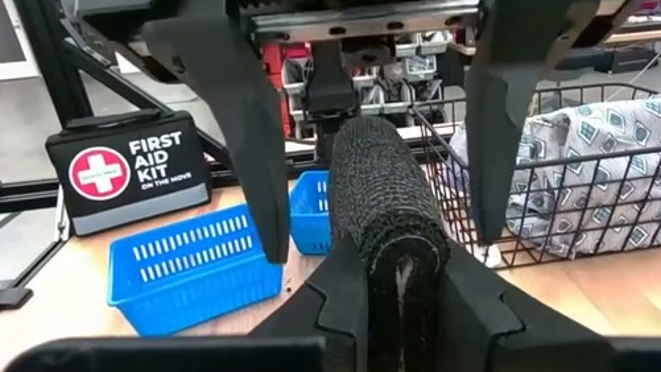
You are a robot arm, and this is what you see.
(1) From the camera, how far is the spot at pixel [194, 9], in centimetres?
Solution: roughly 13.2 centimetres
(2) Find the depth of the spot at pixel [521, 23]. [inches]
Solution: roughly 4.8 inches
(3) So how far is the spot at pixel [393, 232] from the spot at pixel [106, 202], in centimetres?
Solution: roughly 54.6 centimetres
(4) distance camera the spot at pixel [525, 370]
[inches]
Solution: roughly 2.0 inches
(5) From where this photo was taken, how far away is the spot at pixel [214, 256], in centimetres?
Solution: roughly 46.7 centimetres
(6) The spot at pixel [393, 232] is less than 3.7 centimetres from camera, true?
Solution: no
